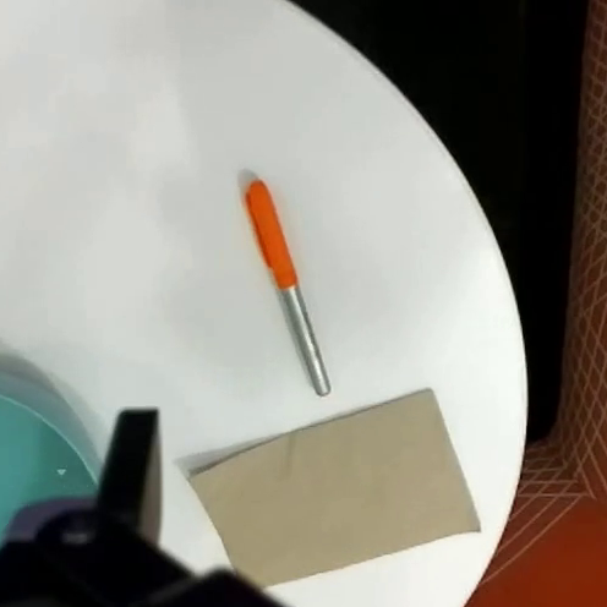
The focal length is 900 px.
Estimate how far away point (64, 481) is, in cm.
59.4
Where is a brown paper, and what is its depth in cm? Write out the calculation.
Pixel: (346, 492)
Edge pixels: (219, 532), (455, 459)
Size in the image = √((455 - 219)² + (532 - 459)²) = 247 px
Actual size ≈ 16.5 cm
Distance = focal length × actual size / size in the image = 900 × 16.5 / 247 = 60.1 cm
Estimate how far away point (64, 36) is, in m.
0.484
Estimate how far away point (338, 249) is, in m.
0.529
